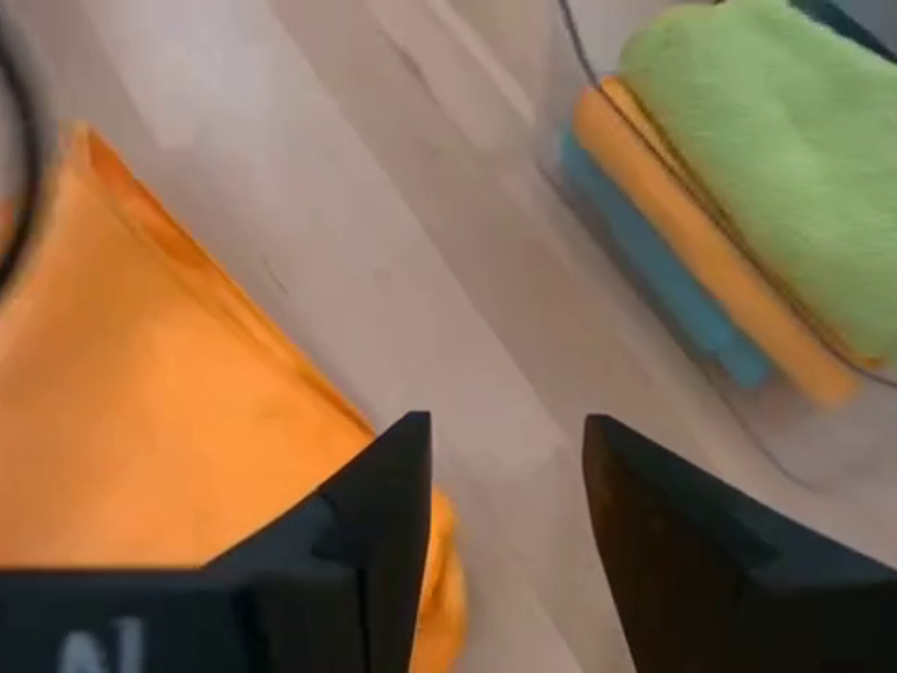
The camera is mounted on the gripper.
Question: Which way in the image, up or down, should the robot move the green towel located at [892, 202] to put it at the cloth located at [763, 315]?
Answer: down

Question: Is the green towel located at [892, 202] to the right of the robot's fingers? Write 1 for yes and 0 for no.
Answer: 1

Question: Is the cloth located at [763, 315] positioned right of where the gripper is? Write 1 for yes and 0 for no.
Answer: 1

